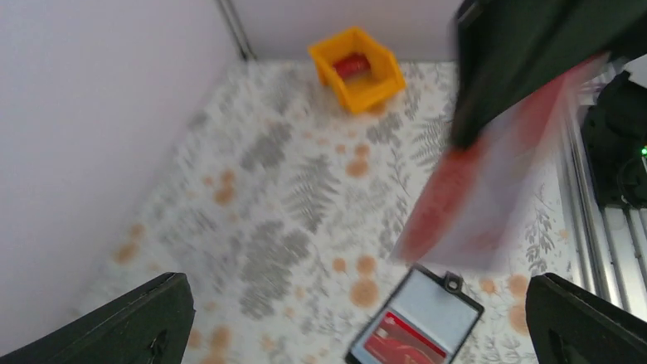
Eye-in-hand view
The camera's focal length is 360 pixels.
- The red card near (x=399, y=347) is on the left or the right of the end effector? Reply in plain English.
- From the hand's current position, the red card near (x=399, y=347) is to the right.
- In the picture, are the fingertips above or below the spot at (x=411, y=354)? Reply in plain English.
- In the picture, the fingertips are above the spot at (x=411, y=354).
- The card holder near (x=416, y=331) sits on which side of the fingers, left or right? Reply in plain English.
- Aligning the TCP with the card holder requires a shift to the right.
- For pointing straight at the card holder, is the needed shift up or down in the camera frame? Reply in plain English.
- To line up on the card holder, the camera view shows the gripper should go down.
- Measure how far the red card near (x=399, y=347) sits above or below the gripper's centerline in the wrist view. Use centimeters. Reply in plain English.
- To line the gripper up with the red card near (x=399, y=347) in its own frame, it must move 31.6cm down.
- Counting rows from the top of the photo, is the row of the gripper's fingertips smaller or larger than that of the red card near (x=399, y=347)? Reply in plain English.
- The row number is smaller for the gripper's fingertips.
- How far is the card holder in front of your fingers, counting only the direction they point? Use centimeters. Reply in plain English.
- To be level with the card holder, the gripper must still advance 24.5cm.
